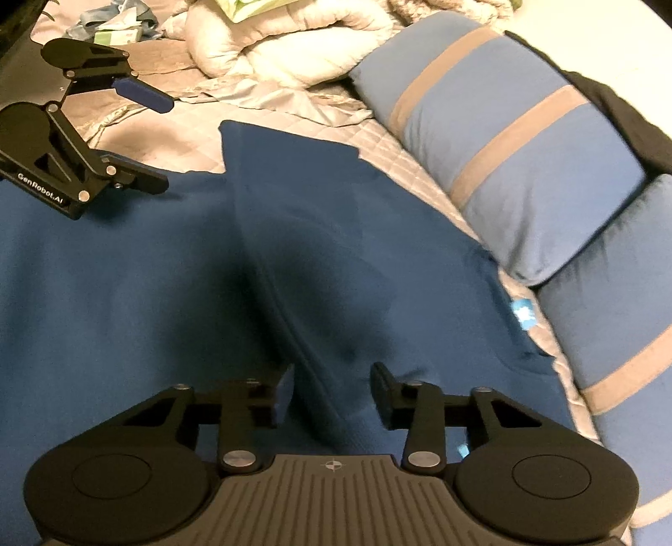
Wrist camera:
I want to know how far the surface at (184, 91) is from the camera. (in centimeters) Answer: 41.4
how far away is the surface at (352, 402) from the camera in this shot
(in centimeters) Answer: 18.7
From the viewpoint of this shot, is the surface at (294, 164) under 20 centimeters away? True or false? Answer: false
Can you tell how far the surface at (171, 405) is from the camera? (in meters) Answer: 0.079
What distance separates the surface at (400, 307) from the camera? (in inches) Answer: 10.6
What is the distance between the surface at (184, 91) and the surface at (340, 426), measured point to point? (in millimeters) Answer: 554
